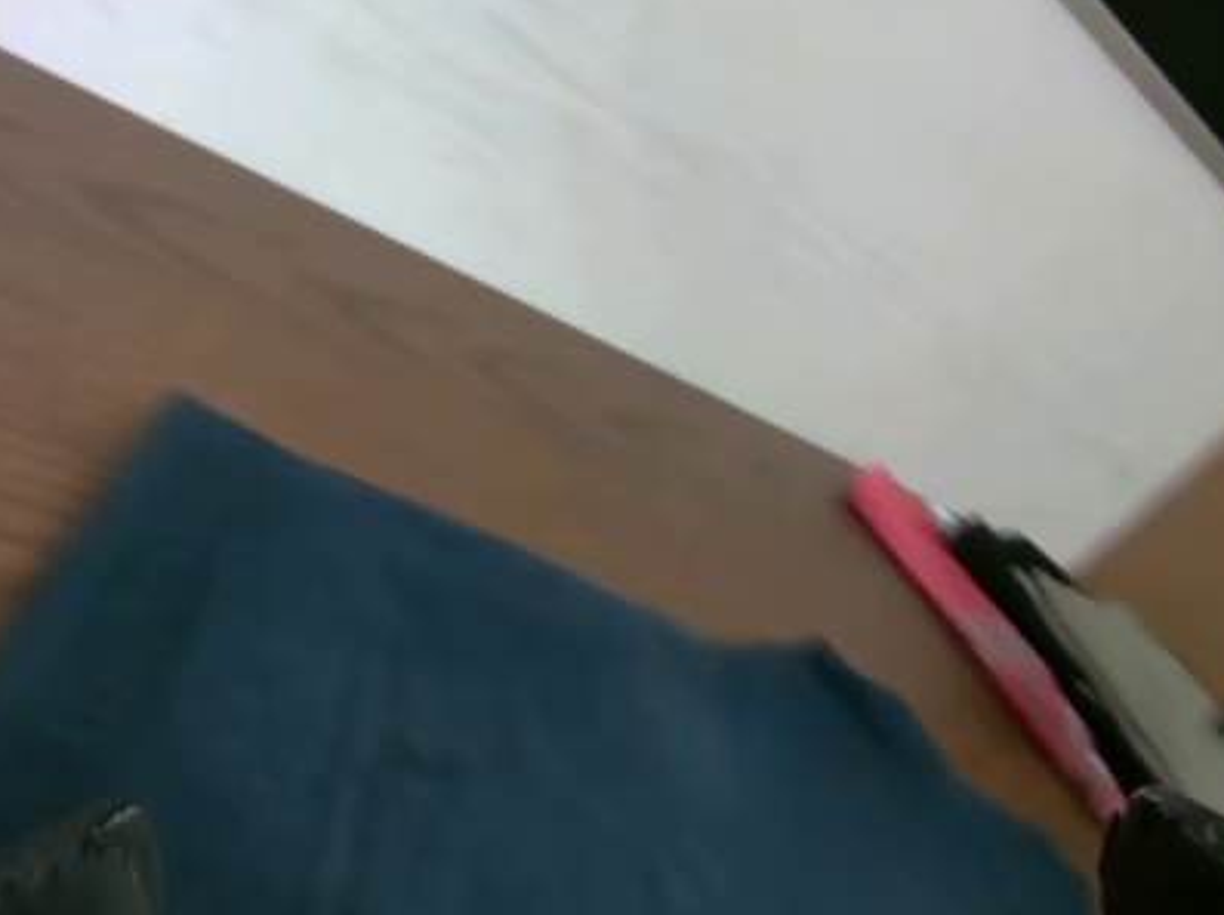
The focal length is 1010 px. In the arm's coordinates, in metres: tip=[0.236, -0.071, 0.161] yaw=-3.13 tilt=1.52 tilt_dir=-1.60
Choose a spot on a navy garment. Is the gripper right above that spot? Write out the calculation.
Navy garment: at (547, 827)
Going straight down, the gripper lands: below the picture
Offset right in the picture ≈ 0.086 m
Offset up in the picture ≈ 0.159 m
Picture right, in the arm's axes = (cos(yaw), sin(yaw)) = (cos(-3.13), sin(-3.13)) = (-1.000, -0.012)
Picture up, in the arm's axes = (-sin(yaw), cos(yaw)) = (0.012, -1.000)
Move = offset right * picture right + offset up * picture up = 0.086 * (-1.000, -0.012) + 0.159 * (0.012, -1.000) = (-0.084, -0.160) m
New position = tip + move = (0.236, -0.071) + (-0.084, -0.160) = (0.152, -0.231) m
Distance to move = sqrt((-0.084)^2 + (-0.160)^2) = 0.181 m
Lined up (within 0.02 m)? 0.181 >= 0.02, so no
